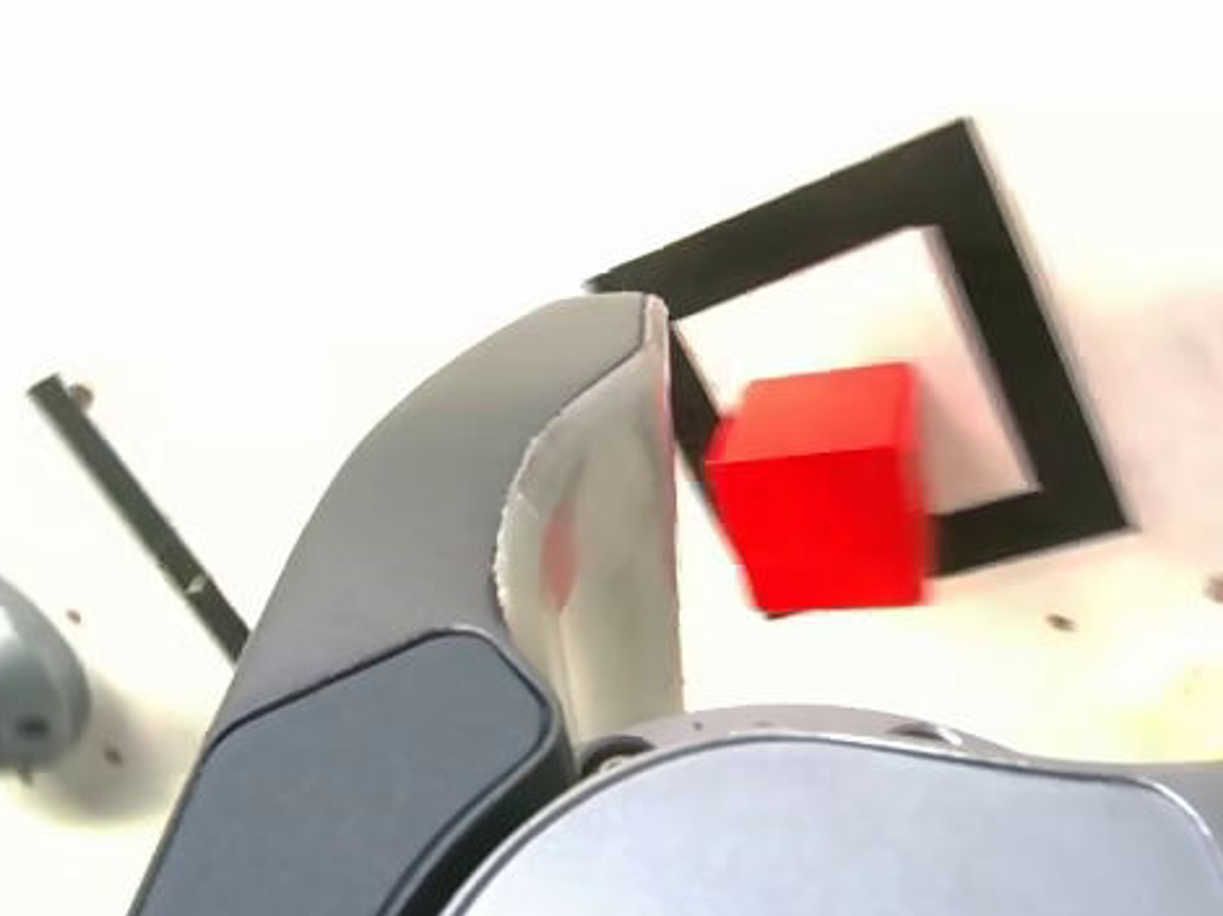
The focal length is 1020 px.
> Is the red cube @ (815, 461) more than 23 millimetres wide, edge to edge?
yes
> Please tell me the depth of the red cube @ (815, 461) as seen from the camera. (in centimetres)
Estimated at 21 centimetres.
